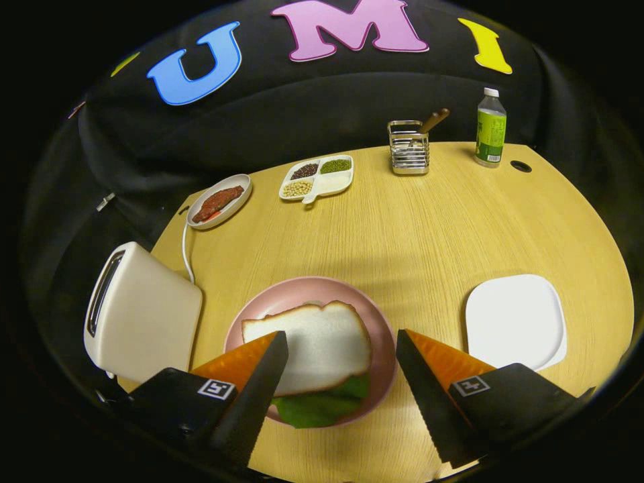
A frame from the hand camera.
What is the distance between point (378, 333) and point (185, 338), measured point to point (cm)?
About 27.0 cm.
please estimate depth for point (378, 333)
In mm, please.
About 201 mm.
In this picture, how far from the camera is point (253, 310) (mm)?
About 253 mm.
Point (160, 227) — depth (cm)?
About 80.6 cm.
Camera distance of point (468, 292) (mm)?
About 209 mm.
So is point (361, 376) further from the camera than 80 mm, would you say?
Yes.
